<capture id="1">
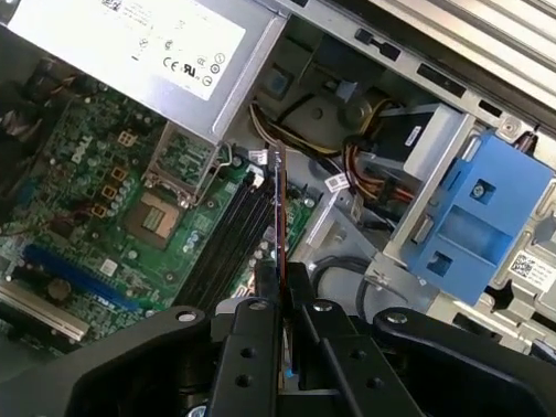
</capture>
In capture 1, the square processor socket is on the left.
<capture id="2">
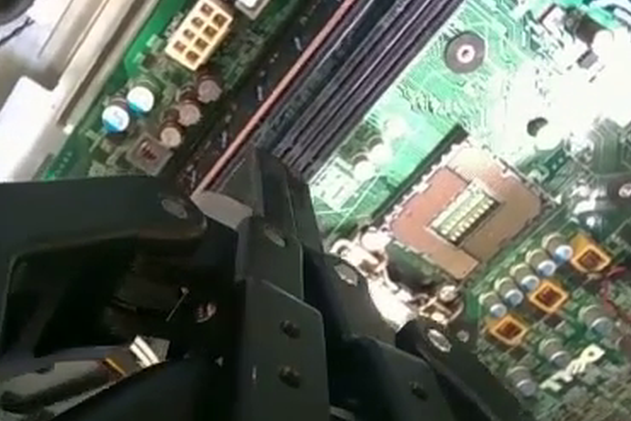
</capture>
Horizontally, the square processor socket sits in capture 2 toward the right.
